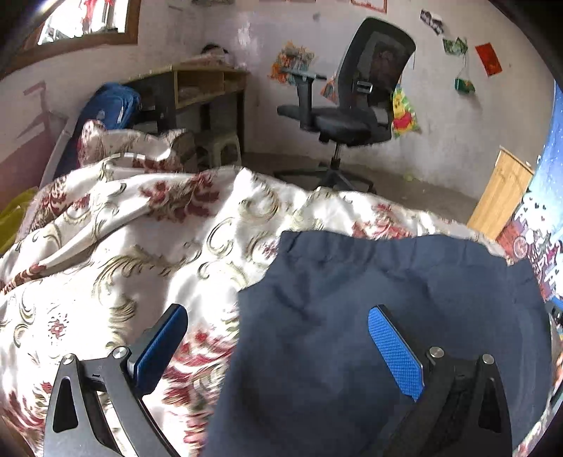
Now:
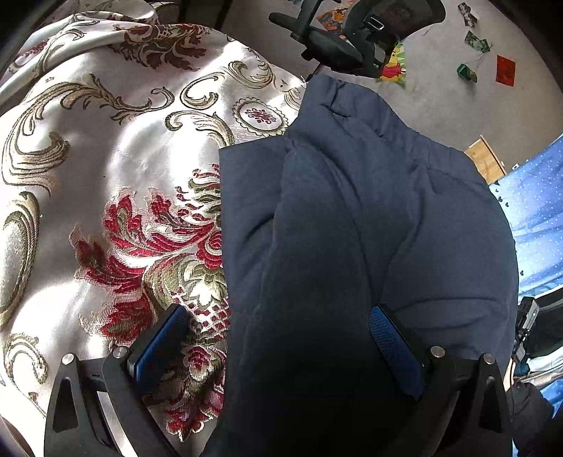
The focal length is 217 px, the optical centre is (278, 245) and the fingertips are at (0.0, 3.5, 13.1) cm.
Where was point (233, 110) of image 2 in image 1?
[247, 252]
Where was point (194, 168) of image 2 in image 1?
[222, 308]
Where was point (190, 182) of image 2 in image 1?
[220, 318]
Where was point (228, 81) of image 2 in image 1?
[239, 224]
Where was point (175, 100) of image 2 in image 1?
[202, 250]
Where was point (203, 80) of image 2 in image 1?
[221, 226]
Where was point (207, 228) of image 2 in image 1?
[232, 349]
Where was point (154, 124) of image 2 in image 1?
[191, 277]
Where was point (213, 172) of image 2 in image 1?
[234, 309]
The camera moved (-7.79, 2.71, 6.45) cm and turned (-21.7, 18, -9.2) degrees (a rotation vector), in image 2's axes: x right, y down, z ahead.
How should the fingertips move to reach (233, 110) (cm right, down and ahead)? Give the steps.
Match in image 1: (247, 252)
Lens distortion: too large to triangulate
Depth ≈ 18.6 cm
Right of the camera ≈ -4.5 cm
Down from the camera ≈ -13.6 cm
From the fingertips = (right, down, depth) - fingertips = (-4.5, -13.6, 18.6) - (0.0, 3.5, 13.1) = (-4.5, -17.1, 5.5) cm
Between the fingers? no
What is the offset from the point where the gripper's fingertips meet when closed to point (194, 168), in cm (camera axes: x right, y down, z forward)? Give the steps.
Match in image 1: (222, 308)
Lens distortion: large, but it mostly cancels out here
Corrected for the turn = (222, 308) rotated by (21.7, -18, 9.2) degrees = (139, 210)
Parallax in x = 139 - 194 = -55 px
Pixels from centre = 139 - 278 = -139 px
Depth = (focal length * move right - pixels from centre * move ahead) / parallax = (217 * (-7.79) - (-139) * 6.45) / (-55) = (-1690.43 - (-896.55)) / (-55) = -793.88 / (-55) = 14.4 cm
Right of the camera ≈ -6.2 cm
Down from the camera ≈ -5.6 cm
From the fingertips = (right, down, depth) - fingertips = (-6.2, -5.6, 14.4) - (0.0, 3.5, 13.1) = (-6.2, -9.1, 1.3) cm
Between the fingers? no
